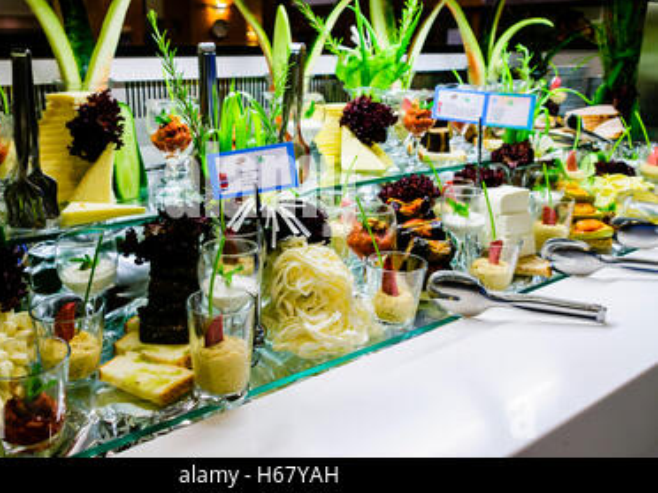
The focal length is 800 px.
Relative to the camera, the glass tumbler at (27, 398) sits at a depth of 73.0 centimetres.
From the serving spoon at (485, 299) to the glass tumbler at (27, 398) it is 56.7 centimetres.
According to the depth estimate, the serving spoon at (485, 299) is 99.8 centimetres from the camera.
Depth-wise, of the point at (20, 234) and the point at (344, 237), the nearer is the point at (20, 234).
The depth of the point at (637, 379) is 87.6 centimetres.
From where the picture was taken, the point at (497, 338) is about 95.0 centimetres away.
